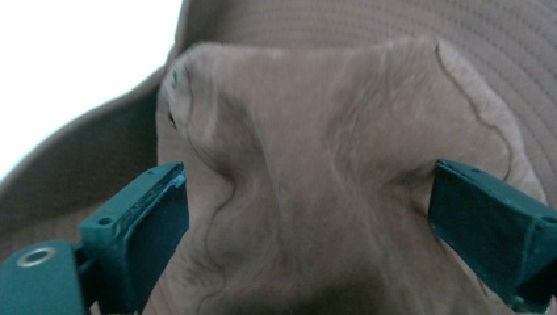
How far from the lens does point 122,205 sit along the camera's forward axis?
0.227 ft

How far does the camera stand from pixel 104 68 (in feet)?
0.698

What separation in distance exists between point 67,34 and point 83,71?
0.036m

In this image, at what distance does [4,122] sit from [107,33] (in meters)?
0.100

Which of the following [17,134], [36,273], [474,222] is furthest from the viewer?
[17,134]

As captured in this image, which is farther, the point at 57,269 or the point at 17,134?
the point at 17,134

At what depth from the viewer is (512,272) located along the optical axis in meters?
0.068

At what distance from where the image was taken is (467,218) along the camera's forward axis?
3.21 inches

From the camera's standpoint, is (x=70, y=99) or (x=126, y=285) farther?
(x=70, y=99)

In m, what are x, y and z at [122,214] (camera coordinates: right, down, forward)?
(-0.036, 0.013, 0.065)

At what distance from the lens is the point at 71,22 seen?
22.3 cm

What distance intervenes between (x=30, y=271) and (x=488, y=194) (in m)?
0.104

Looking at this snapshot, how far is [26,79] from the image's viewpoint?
217 mm

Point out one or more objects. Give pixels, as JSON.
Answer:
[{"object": "hat", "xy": [329, 197]}]

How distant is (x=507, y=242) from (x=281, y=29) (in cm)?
16.0

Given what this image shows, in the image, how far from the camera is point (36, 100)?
212 millimetres

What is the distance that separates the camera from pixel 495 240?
0.072m

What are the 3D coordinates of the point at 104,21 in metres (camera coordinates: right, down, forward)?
(-0.136, -0.106, 0.220)
